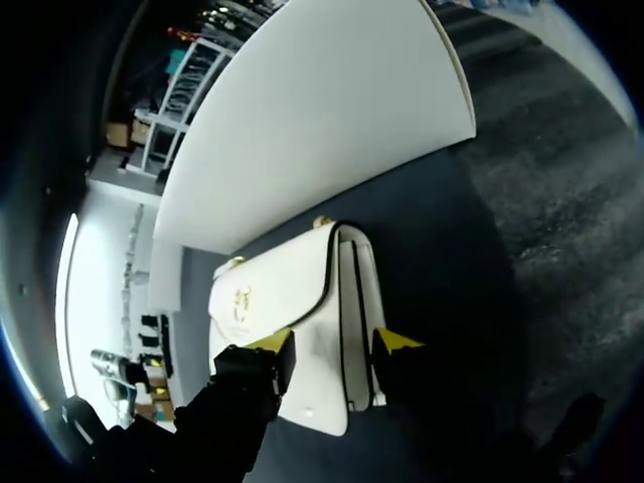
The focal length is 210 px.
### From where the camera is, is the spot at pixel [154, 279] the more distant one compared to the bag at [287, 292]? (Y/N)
Y

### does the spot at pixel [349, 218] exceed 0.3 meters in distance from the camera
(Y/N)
N

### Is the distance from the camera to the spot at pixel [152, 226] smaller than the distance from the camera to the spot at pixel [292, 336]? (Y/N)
N

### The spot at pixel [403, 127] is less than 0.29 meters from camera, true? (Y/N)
Y

